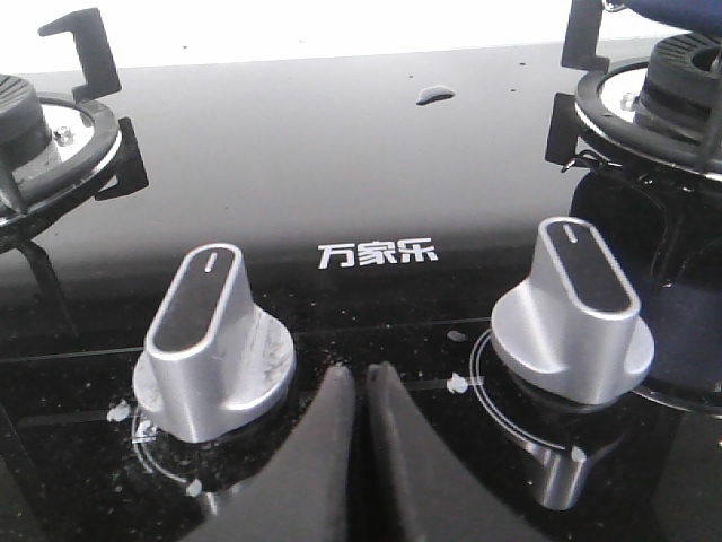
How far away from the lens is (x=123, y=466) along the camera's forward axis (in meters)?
0.150

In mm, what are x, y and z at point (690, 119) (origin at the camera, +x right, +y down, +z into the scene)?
(162, -64, 277)

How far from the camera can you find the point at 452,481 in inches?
2.88

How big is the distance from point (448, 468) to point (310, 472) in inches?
0.74

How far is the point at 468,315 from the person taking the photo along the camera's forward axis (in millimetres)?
192

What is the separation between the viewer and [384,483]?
77mm

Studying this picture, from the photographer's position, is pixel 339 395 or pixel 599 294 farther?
pixel 599 294

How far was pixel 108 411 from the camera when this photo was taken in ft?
0.546

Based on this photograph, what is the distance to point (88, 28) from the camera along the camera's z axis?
329 mm

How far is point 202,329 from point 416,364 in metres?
0.073

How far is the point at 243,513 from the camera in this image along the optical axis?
0.211 feet

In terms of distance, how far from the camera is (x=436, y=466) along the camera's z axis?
0.077 metres

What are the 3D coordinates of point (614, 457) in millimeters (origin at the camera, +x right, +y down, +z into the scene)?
(65, 54, 145)

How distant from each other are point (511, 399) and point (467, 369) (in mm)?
16

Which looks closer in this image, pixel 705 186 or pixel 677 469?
pixel 677 469

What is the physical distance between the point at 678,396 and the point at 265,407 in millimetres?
116

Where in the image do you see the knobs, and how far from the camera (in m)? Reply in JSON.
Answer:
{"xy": [216, 340], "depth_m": 0.128}
